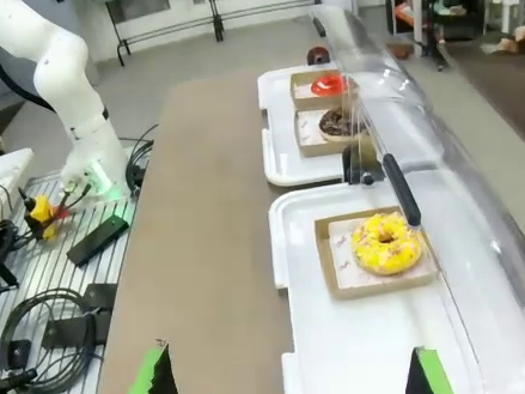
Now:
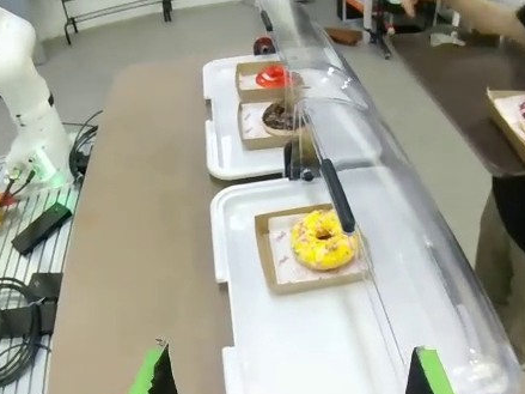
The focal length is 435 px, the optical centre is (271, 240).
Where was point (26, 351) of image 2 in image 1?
[79, 361]
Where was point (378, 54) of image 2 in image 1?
[431, 66]
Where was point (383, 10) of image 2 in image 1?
[433, 22]
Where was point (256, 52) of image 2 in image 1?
[310, 62]
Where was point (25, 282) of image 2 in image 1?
[80, 292]
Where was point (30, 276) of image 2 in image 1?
[85, 286]
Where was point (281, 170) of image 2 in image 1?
[340, 175]
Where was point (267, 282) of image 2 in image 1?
[328, 287]
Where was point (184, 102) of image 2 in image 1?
[240, 114]
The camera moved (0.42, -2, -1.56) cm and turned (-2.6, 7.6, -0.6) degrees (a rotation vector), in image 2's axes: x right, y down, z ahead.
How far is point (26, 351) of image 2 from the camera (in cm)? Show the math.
In image 1: (79, 361)
Lens distortion: too large to triangulate
Depth ≈ 68.2 cm
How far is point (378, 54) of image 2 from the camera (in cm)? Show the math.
In image 1: (431, 66)
Lens distortion: too large to triangulate
Depth ≈ 290.9 cm
